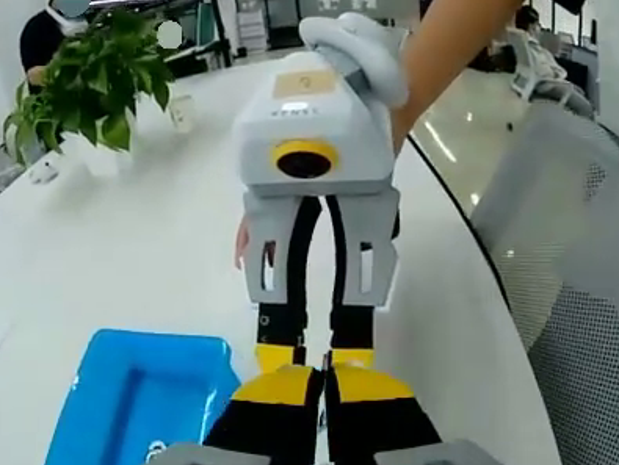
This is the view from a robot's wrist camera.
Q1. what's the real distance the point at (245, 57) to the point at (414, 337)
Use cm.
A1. 656.0

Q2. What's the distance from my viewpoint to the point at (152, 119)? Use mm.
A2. 910

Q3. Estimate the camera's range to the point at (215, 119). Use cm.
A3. 78.0

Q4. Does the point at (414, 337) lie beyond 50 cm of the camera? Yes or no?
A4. No

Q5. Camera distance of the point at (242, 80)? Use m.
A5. 1.194

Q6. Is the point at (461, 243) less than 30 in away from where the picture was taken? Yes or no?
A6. Yes

